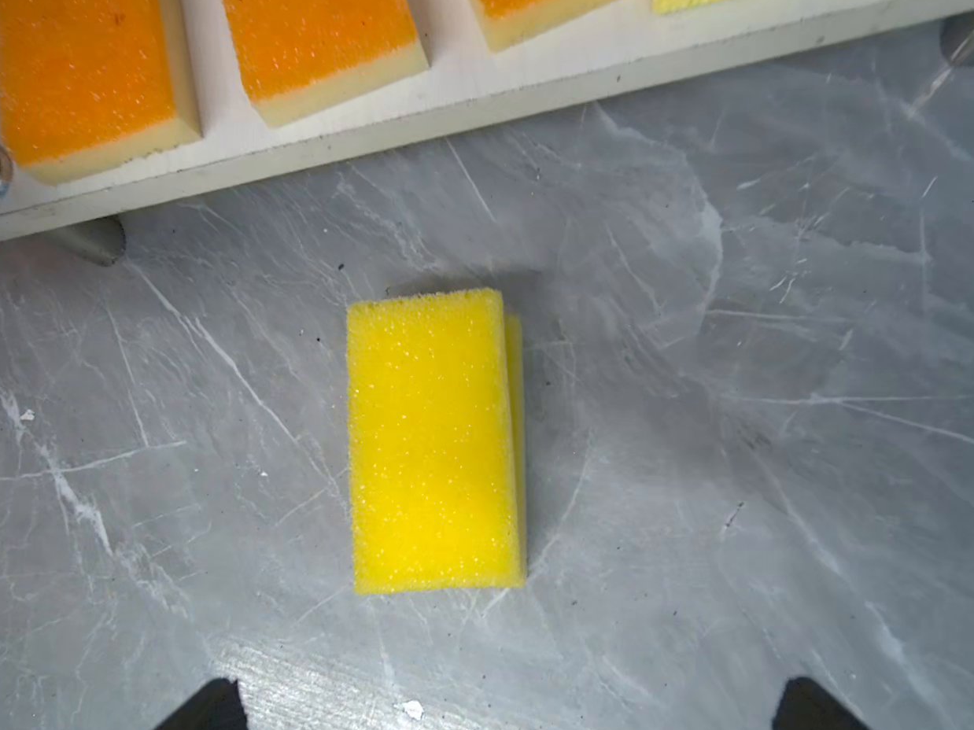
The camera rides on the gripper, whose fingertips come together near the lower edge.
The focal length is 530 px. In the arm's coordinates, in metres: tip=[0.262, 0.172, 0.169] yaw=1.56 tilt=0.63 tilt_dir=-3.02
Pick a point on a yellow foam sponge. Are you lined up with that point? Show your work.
Yellow foam sponge: pixel (433, 351)
Spot straight below the gripper: (553, 581)
Offset right in the image: about -0.048 m
Offset up in the image: about 0.092 m
Image right, in the arm's axes = (cos(yaw), sin(yaw)) = (cos(1.56), sin(1.56)) = (0.011, 1.000)
Image up, in the arm's axes = (-sin(yaw), cos(yaw)) = (-1.000, 0.011)
Move = offset right * image right + offset up * image up = -0.048 * (0.011, 1.000) + 0.092 * (-1.000, 0.011) = (-0.093, -0.047) m
New position = tip + move = (0.262, 0.172) + (-0.093, -0.047) = (0.169, 0.125) m
Length of the move = sqrt((-0.093)^2 + (-0.047)^2) = 0.104 m
Lined up (within 0.02 m)? 0.104 >= 0.02, so no
